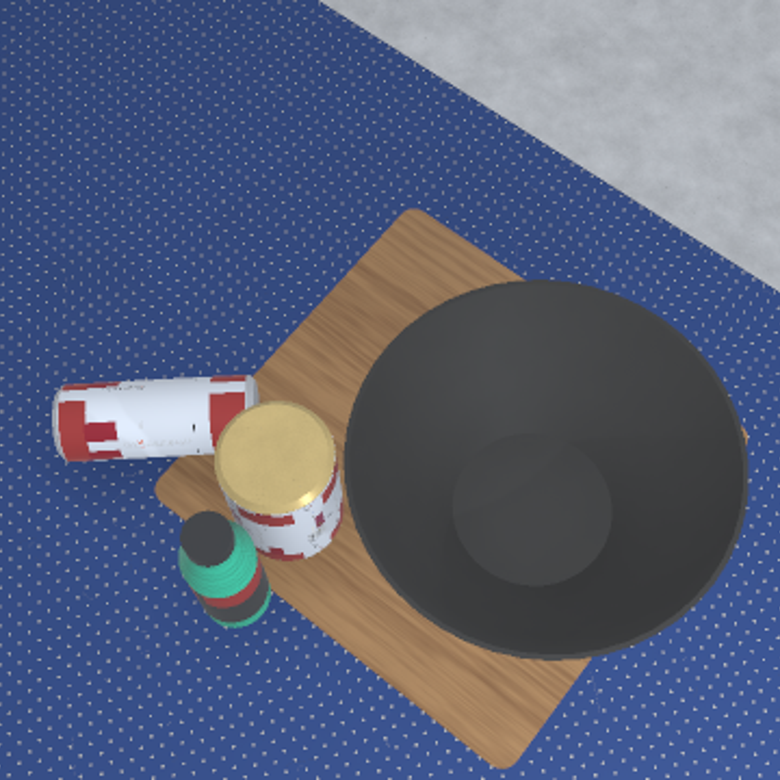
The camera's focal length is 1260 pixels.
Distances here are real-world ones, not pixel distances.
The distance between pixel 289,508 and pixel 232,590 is 2 inches.
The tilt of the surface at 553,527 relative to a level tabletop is 0 deg.
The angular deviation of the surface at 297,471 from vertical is 90 deg.
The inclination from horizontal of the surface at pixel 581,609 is 54 deg.
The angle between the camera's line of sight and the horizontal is 66 deg.
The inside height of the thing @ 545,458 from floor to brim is 4 inches.
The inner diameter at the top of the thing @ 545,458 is 9 inches.
